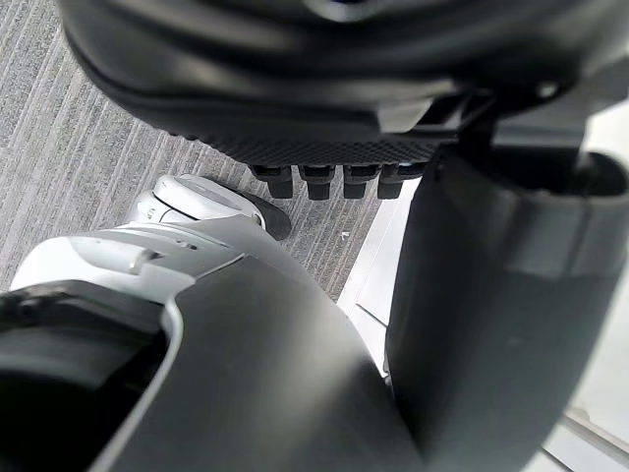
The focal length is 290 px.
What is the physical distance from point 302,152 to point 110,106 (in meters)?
0.61

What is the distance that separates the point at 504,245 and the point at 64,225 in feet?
2.26

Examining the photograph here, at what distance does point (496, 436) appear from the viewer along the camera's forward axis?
58 mm

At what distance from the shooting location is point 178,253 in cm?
9.0

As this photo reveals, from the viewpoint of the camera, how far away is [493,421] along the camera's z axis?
0.06 m

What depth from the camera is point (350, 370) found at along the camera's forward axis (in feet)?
0.23

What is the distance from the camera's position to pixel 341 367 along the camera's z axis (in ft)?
0.23

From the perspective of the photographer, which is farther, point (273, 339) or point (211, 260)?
point (211, 260)

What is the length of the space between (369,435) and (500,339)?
0.109ft

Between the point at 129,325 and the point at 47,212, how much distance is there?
0.64m

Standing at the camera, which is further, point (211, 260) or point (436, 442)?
point (211, 260)

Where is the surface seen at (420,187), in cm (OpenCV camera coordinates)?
(2.0, -1.4, 6.3)

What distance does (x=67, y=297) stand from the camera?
61 mm

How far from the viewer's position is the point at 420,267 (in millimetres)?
60

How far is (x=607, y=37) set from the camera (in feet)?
0.14

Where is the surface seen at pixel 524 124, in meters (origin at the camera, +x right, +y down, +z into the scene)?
(0.034, -0.022, 0.051)

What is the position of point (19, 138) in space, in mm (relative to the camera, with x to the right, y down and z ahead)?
(-526, -191, 482)

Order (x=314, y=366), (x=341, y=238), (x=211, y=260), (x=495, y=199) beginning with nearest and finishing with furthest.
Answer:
(x=495, y=199)
(x=314, y=366)
(x=211, y=260)
(x=341, y=238)

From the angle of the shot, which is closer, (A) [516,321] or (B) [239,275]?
(A) [516,321]

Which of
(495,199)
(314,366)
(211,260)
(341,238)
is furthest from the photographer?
(341,238)

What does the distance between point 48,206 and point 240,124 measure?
25.47 inches

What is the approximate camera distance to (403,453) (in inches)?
2.44

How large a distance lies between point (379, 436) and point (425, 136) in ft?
0.22
